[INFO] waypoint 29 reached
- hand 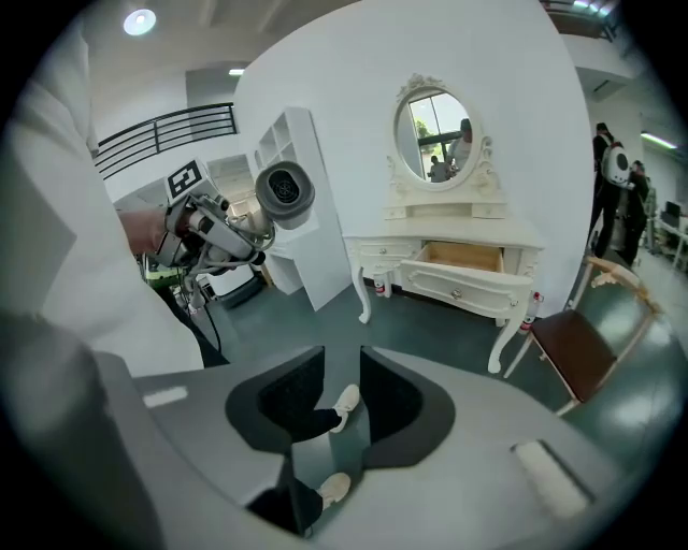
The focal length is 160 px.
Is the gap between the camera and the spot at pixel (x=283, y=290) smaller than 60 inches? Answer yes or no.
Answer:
No
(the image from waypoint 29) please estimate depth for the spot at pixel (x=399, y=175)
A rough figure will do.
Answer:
37 inches
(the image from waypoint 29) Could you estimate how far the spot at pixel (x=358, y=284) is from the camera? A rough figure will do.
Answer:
45 inches
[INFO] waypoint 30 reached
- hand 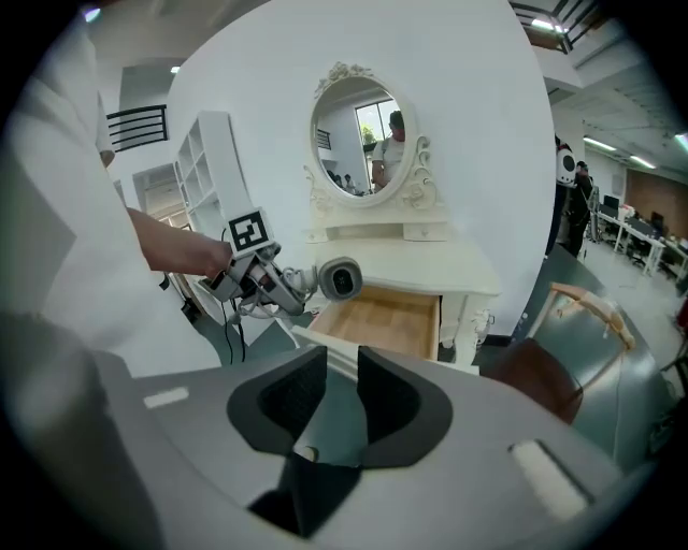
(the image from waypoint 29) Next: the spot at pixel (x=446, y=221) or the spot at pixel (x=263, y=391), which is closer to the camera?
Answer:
The spot at pixel (x=263, y=391)
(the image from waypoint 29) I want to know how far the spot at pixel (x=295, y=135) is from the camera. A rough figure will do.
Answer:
45 inches
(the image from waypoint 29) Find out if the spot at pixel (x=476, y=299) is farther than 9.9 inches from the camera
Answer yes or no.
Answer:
Yes
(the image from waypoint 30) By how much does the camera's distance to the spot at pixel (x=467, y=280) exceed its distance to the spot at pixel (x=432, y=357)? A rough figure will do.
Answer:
3 inches
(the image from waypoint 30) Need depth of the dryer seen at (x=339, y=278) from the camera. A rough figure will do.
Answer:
9 inches
